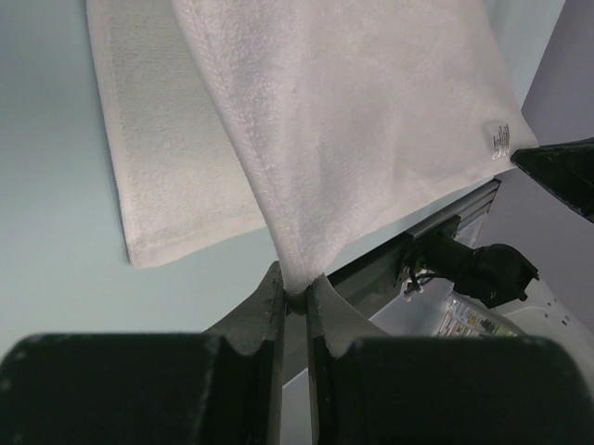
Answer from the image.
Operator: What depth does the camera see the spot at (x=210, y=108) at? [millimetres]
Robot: Roughly 221 millimetres.
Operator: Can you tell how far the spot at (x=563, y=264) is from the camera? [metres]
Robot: I'd estimate 0.727 metres.
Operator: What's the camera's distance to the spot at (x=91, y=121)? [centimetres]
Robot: Close to 17.9 centimetres.
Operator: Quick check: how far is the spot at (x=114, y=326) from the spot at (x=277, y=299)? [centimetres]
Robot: roughly 17.8 centimetres
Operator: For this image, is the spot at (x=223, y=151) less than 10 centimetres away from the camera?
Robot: No
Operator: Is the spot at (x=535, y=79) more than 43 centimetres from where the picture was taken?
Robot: Yes
